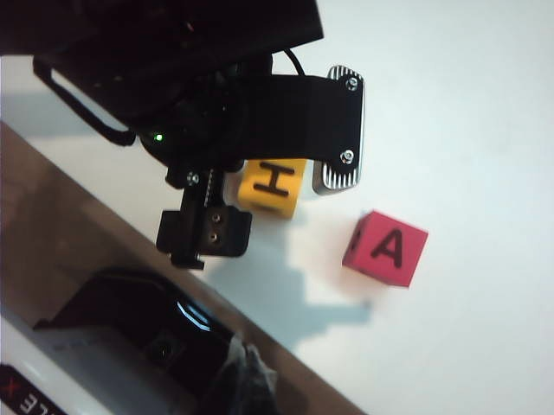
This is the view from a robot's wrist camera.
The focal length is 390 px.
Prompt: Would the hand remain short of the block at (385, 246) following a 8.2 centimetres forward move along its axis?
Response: yes

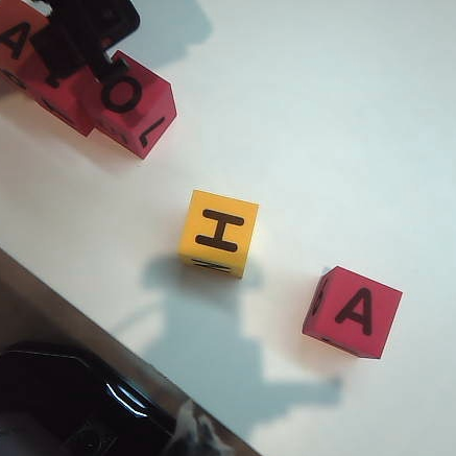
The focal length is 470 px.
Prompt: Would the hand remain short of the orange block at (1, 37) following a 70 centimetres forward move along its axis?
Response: no

